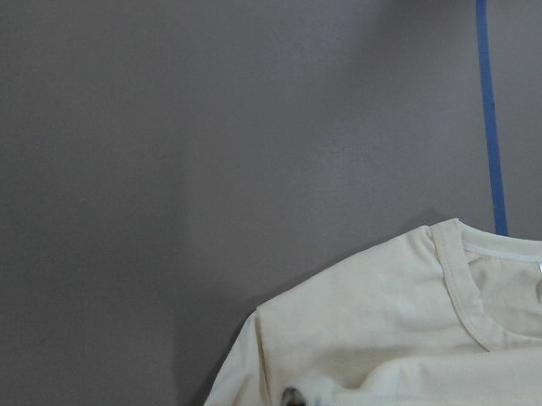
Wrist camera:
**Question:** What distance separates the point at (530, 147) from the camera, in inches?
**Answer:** Roughly 12.4 in

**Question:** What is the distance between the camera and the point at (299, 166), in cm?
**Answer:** Roughly 25.8 cm

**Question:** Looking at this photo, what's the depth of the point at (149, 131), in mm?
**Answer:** Roughly 238 mm

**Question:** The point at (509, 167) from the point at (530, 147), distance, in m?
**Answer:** Roughly 0.029 m

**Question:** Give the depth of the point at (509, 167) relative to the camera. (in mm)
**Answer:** Roughly 304 mm

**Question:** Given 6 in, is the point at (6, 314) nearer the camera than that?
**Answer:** No

